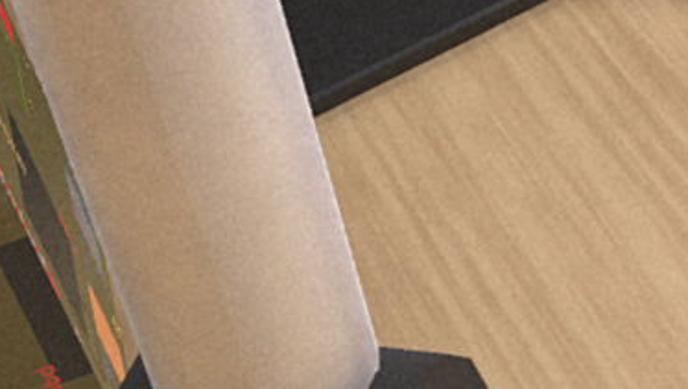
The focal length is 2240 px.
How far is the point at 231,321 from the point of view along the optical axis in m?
0.535

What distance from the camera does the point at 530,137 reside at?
936 mm

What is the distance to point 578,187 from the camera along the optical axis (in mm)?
905

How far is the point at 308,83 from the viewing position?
0.983 metres

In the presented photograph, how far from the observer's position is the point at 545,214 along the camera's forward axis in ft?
2.947

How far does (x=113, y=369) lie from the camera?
84.8cm
